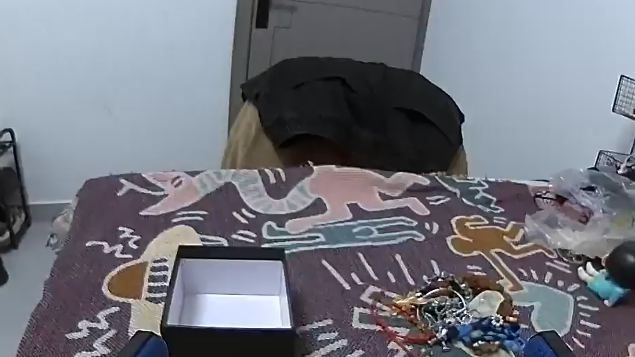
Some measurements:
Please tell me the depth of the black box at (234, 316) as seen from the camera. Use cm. 38.8 cm
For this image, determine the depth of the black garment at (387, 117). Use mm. 880 mm
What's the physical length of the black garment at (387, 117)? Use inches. 19.0 in
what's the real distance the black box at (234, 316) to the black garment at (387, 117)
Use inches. 23.9 in
